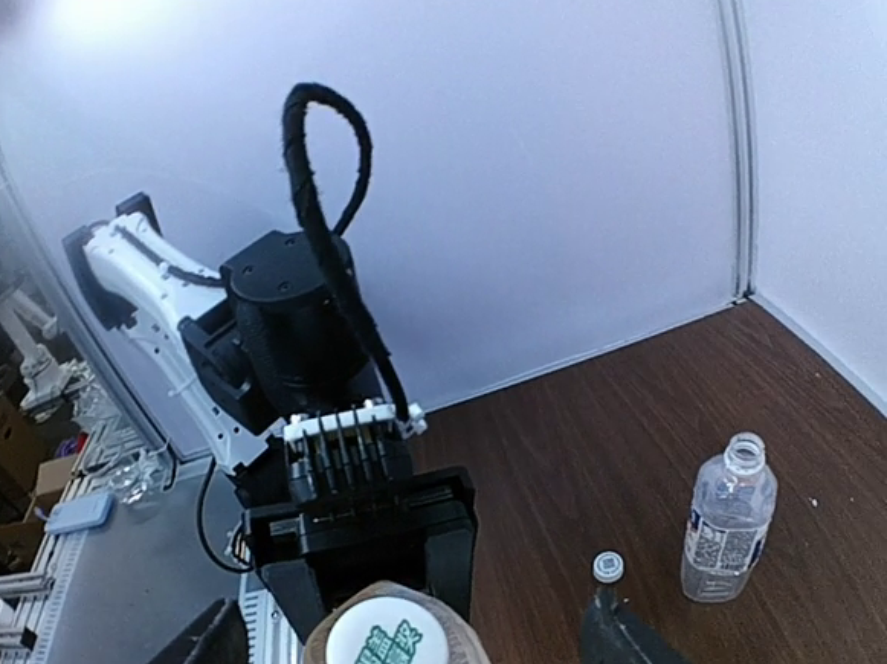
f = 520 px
The forward distance from the fingertips along the gripper's axis to the bottle at (736, 489) is eighteen centimetres.
Relative to the end effector, the bottle at (736, 489) falls on the right.
The image puts the white cap at (387, 644) at a depth of ten centimetres.
